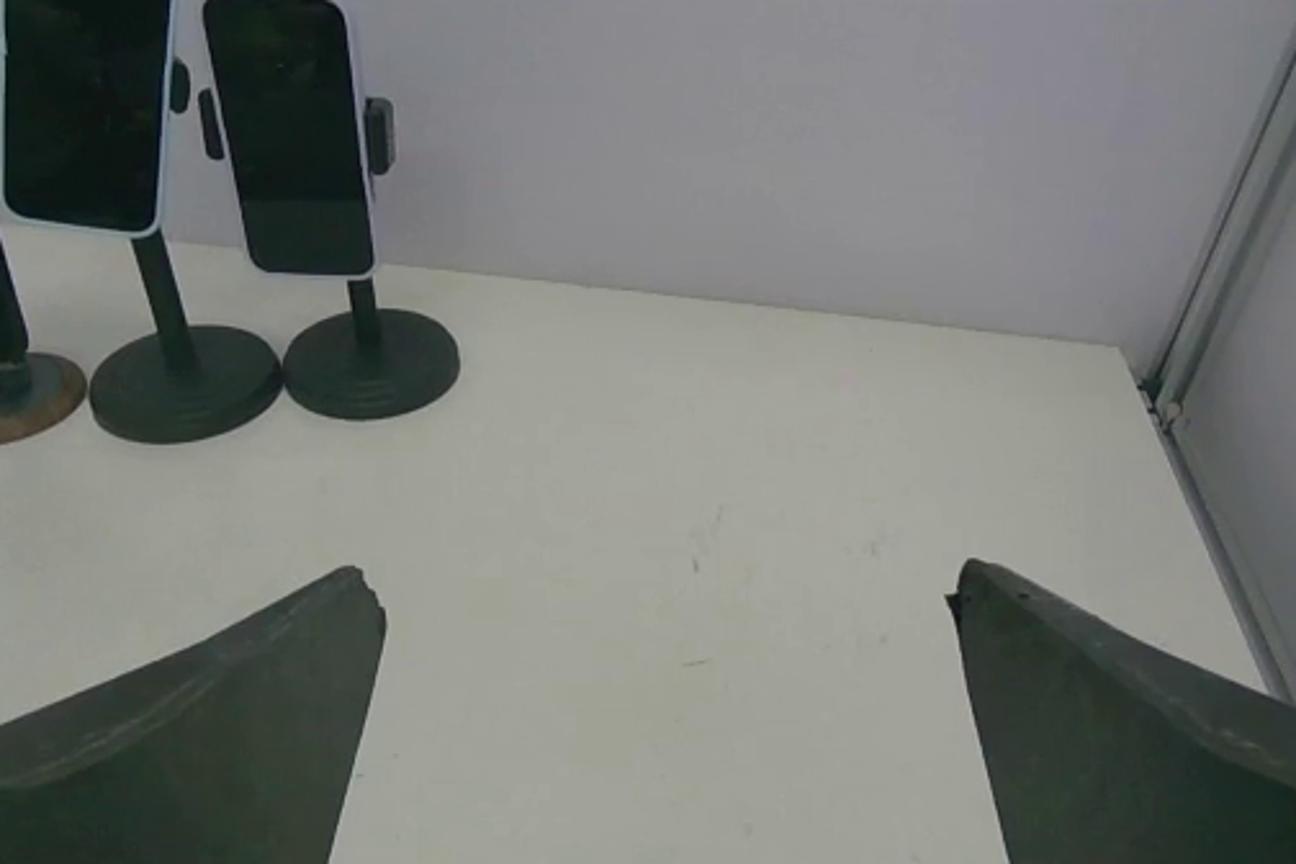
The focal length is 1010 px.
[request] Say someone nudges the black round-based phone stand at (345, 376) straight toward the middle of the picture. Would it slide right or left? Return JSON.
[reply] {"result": "right"}
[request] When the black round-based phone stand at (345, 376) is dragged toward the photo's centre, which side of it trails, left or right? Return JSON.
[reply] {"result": "left"}
